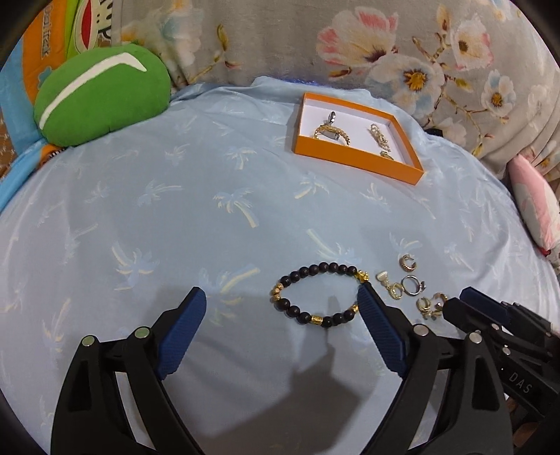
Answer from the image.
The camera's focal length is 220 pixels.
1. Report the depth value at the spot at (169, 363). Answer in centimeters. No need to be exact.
The spot at (169, 363) appears at a camera distance of 6 cm.
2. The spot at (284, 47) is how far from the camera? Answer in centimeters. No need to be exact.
From where the picture was taken, the spot at (284, 47) is about 36 cm away.
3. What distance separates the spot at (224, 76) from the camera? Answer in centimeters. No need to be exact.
The camera sees the spot at (224, 76) at a depth of 42 cm.
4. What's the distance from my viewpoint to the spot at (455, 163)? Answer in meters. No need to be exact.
The z-distance from the camera to the spot at (455, 163) is 0.37 m.
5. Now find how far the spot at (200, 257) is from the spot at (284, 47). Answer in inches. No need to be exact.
The spot at (200, 257) lies at a distance from the spot at (284, 47) of about 19 in.
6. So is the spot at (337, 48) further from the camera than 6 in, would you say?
Yes.
